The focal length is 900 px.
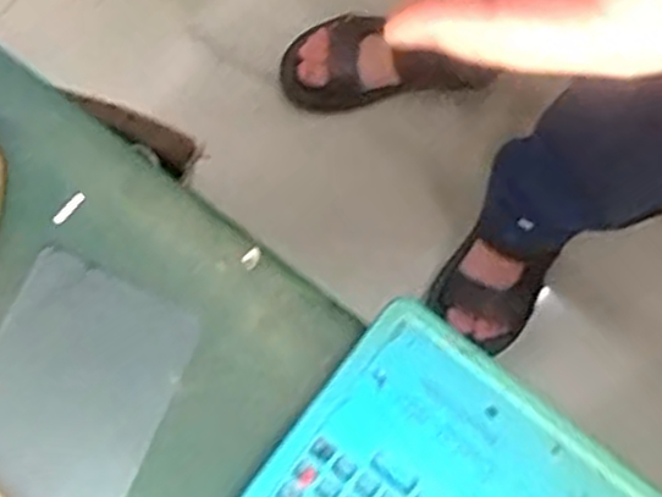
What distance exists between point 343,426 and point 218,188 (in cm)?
79.1

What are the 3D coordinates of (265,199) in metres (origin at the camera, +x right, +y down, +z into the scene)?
(-0.078, -0.058, 1.060)

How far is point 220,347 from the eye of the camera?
0.269 metres

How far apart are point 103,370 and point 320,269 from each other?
808mm

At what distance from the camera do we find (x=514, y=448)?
0.279 m

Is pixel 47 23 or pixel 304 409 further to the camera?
pixel 47 23

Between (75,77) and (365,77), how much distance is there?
34.1 centimetres

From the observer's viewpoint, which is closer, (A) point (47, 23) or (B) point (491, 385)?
(B) point (491, 385)

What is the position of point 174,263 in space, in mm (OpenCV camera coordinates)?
(-48, 5, 270)

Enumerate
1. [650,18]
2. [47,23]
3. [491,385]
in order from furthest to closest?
[47,23], [491,385], [650,18]

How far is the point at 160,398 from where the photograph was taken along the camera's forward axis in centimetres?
26.4

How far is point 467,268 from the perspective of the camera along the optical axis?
1.029 meters

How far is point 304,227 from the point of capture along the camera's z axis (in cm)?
107.1

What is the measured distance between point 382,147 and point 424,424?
84.8 cm

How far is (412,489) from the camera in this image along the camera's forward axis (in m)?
0.273

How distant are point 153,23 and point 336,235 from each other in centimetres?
33.7

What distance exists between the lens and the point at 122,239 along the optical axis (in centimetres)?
26.8

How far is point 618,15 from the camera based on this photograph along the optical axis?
251 mm

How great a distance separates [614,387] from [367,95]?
0.463 meters

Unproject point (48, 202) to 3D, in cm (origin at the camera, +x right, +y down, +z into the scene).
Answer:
(-8.6, -1.4, 26.4)

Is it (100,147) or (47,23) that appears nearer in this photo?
(100,147)

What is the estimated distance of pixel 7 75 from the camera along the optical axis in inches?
10.44

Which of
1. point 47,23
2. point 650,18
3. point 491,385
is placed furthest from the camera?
point 47,23
